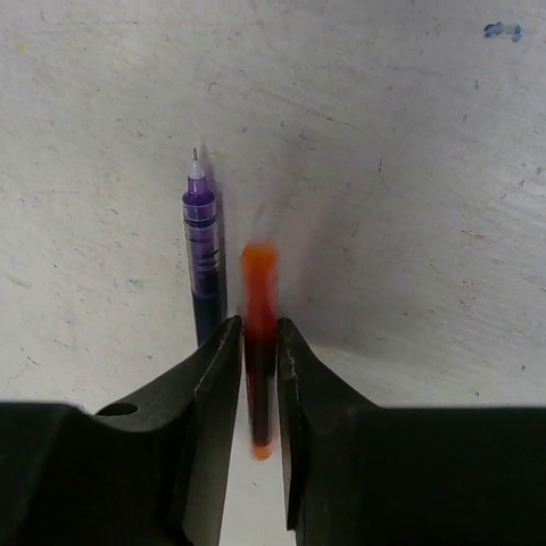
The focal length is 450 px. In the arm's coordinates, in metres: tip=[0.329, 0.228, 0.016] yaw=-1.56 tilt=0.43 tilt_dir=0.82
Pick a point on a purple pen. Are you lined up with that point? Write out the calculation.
Purple pen: at (198, 199)
Where the gripper would land: (258, 329)
Error right in the picture ≈ -0.014 m
Error up in the picture ≈ 0.048 m
Picture right, in the arm's axes = (cos(yaw), sin(yaw)) = (cos(-1.56), sin(-1.56)) = (0.011, -1.000)
Picture up, in the arm's axes = (-sin(yaw), cos(yaw)) = (1.000, 0.011)
Move = error right · picture right + error up · picture up = -0.014 · (0.011, -1.000) + 0.048 · (1.000, 0.011) = (0.048, 0.015) m
New position = tip + move = (0.329, 0.228) + (0.048, 0.015) = (0.377, 0.243) m
Distance to move = √(0.048² + 0.015²) = 0.050 m
Lined up (within 0.02 m)? 0.050 ≥ 0.02, so no
